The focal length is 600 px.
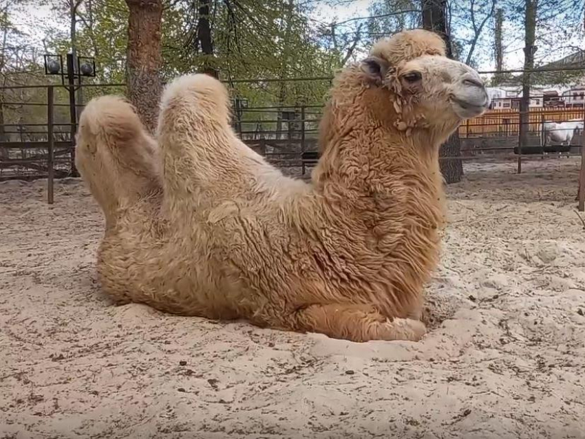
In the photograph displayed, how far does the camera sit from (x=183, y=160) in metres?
3.39

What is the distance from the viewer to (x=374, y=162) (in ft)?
9.98

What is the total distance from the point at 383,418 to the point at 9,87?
6023 mm

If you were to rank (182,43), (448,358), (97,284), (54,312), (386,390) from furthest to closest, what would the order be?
1. (182,43)
2. (97,284)
3. (54,312)
4. (448,358)
5. (386,390)

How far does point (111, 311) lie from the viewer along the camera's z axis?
3385mm

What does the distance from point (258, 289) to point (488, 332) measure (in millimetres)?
1167

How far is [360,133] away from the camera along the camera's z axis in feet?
10.1

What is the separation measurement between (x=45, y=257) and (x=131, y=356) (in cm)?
289

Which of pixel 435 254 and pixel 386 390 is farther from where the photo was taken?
pixel 435 254

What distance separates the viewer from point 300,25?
4234 mm

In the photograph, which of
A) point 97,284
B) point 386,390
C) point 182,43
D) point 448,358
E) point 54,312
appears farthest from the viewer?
point 182,43

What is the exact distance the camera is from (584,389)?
84.8 inches

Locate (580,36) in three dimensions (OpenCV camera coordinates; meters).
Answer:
(2.76, -1.76, 5.76)

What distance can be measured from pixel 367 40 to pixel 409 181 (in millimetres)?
735

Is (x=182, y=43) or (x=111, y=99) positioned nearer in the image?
(x=111, y=99)

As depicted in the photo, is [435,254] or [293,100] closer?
[435,254]

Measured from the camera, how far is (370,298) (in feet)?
9.65

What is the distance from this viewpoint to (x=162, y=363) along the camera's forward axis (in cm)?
252

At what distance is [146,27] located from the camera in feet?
18.0

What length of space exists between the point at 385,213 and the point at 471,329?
72 cm

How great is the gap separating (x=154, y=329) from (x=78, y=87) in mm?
7807

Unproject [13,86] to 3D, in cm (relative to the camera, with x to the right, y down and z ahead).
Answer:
(-292, -139, 629)

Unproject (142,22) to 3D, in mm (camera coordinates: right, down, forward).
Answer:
(-1372, -1799, 5484)
